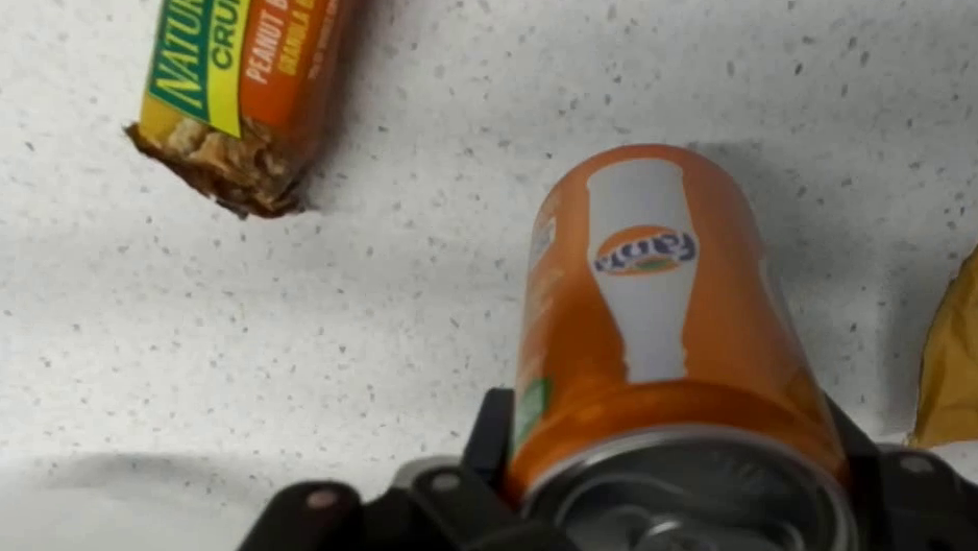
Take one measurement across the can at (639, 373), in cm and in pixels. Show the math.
Real size: about 5.3 cm
Opposite edges: (516, 384), (806, 360)
Size in the image = sqrt((806 - 516)^2 + (384 - 360)^2) = 291 px
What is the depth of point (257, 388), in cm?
26.3
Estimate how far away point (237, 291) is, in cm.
24.4
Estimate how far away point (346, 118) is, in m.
0.21
